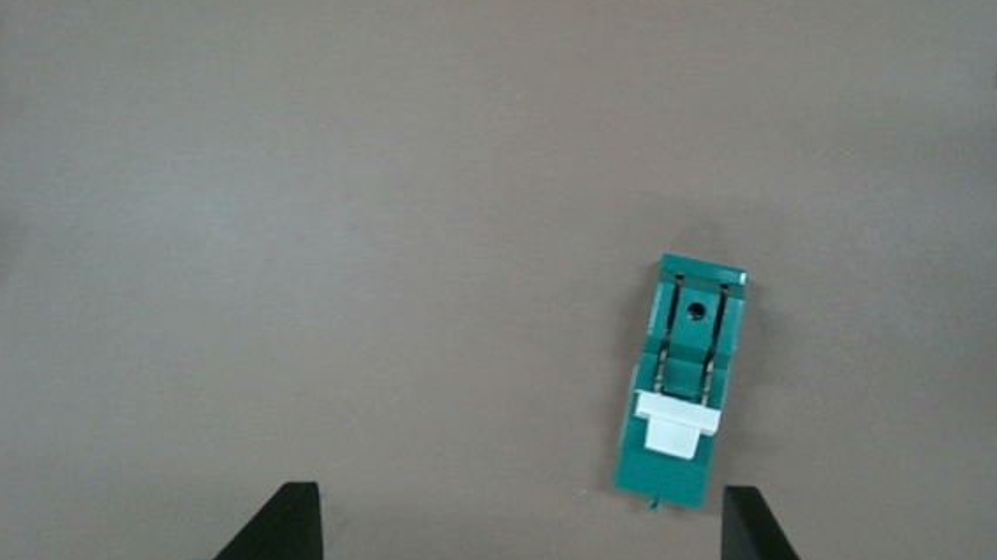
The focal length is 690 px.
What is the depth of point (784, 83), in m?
0.385
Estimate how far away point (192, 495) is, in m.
0.379
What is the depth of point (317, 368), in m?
0.384
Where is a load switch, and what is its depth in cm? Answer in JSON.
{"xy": [684, 381], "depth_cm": 32.5}
